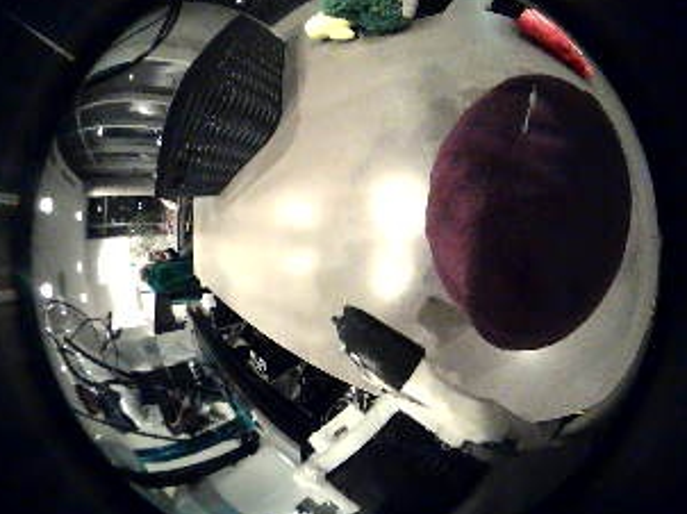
How far back from the lens is the surface at [340, 239]?
Roughly 5.6 inches.

Of the two, the surface at [290, 137] and the surface at [239, 264], which one is farther back?
The surface at [239, 264].

For this image, is the surface at [362, 189] less than 10 inches away from the camera? Write 1 for yes and 0 for no.
1

So how far away from us is the surface at [253, 374] in this picture?
Roughly 9.8 inches.

Using depth, how far is the surface at [239, 264] from the surface at [253, 374]?
Roughly 7.8 inches.

Quick one: depth of the surface at [255, 310]?
Roughly 9.2 inches.

Depth of the surface at [246, 283] from the viewer?
Roughly 9.6 inches.

